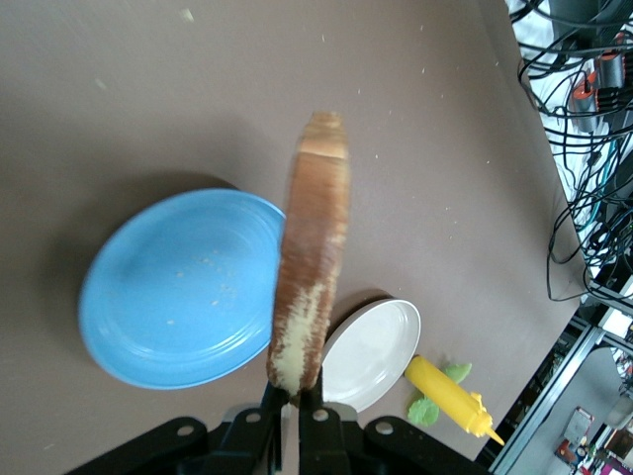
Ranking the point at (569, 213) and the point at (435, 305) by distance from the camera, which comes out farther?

point at (569, 213)

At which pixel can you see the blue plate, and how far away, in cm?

(178, 287), 34.1 centimetres

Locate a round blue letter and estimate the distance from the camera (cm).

Not in the image.

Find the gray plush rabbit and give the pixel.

Not in the image.

